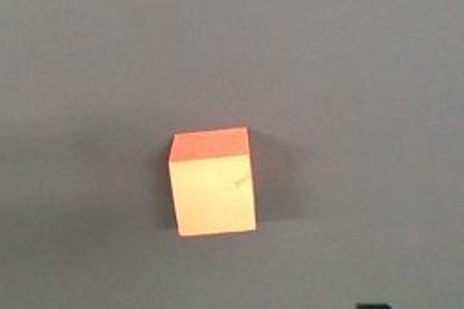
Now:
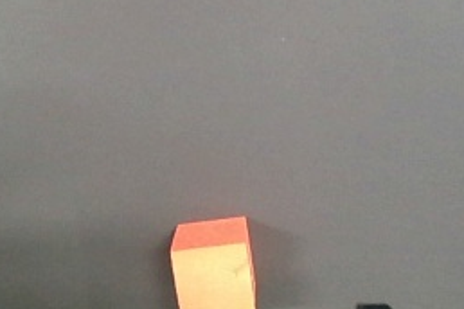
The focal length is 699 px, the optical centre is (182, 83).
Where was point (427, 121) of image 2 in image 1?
[442, 30]
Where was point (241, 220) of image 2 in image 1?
[243, 131]
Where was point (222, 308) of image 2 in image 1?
[221, 220]
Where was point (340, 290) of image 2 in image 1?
[345, 204]
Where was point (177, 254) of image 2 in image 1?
[175, 165]
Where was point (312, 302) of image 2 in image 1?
[312, 215]
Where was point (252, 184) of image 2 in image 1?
[255, 93]
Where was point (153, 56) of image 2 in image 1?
out of view
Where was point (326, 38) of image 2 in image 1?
out of view
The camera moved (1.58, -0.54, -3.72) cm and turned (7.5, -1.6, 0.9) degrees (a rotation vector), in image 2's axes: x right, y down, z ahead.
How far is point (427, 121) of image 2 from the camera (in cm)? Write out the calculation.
Same point in image 1: (442, 30)
Lens distortion: small
With the camera's turn undone = (442, 30) rotated by (-7.5, 1.6, -0.9) degrees = (464, 117)
Parallax in x = 464 - 427 = 37 px
Pixels from centre = 464 - 182 = 282 px
Depth = (focal length * move right - pixels from centre * move ahead) / parallax = (699 * 1.58 - 282 * (-3.72)) / 37 = (1104.42 - (-1049.04)) / 37 = 2153.46 / 37 = 58.2 cm
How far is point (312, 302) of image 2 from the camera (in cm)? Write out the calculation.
Same point in image 1: (312, 215)
Lens distortion: small
With the camera's turn undone = (312, 215) rotated by (-7.5, 1.6, -0.9) degrees = (340, 311)
Parallax in x = 340 - 312 = 28 px
Pixels from centre = 340 - 182 = 158 px
Depth = (focal length * move right - pixels from centre * move ahead) / parallax = (699 * 1.58 - 158 * (-3.72)) / 28 = (1104.42 - (-587.76)) / 28 = 1692.18 / 28 = 60.4 cm
